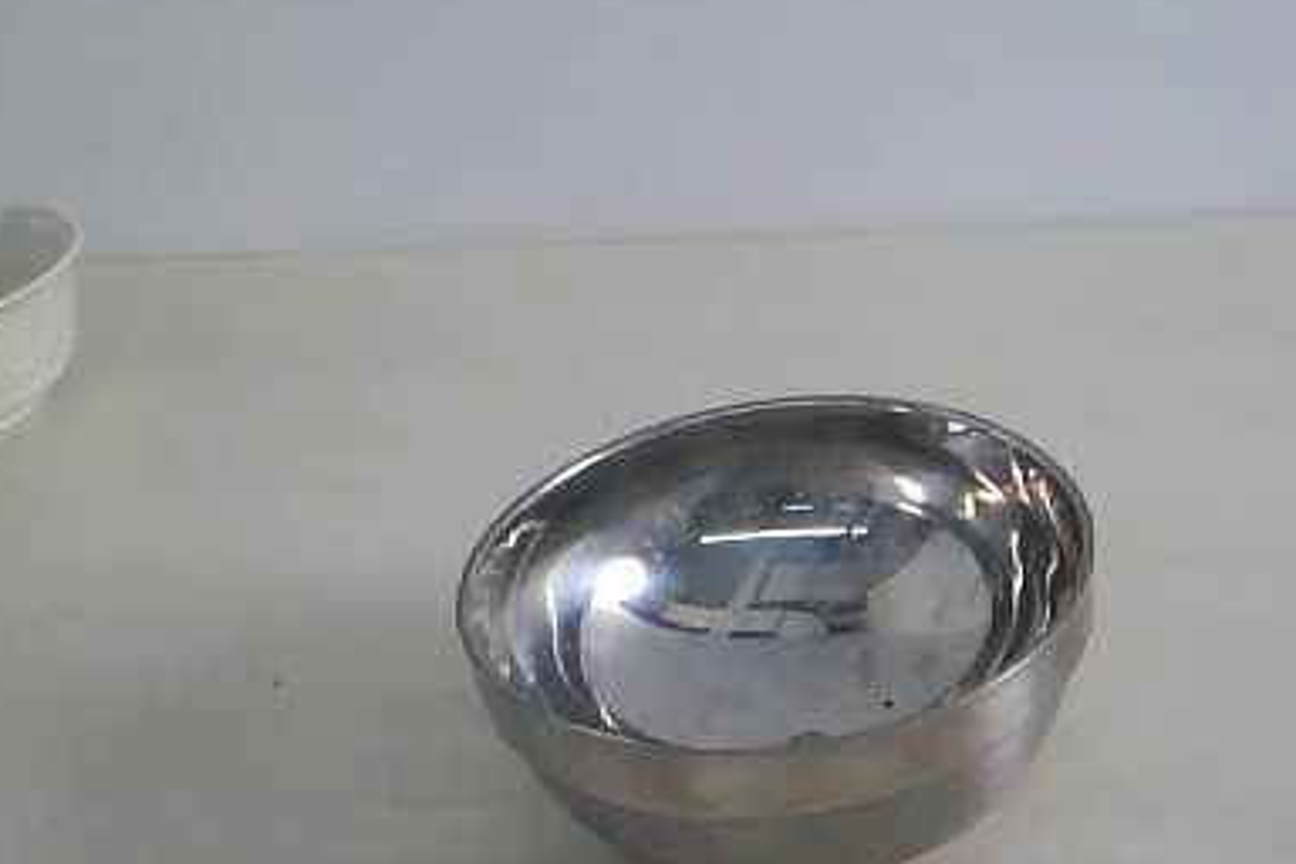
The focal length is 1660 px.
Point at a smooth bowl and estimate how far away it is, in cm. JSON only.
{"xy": [777, 632], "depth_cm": 39.7}
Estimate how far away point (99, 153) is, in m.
0.703
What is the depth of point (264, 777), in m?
0.422
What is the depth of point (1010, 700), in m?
0.340
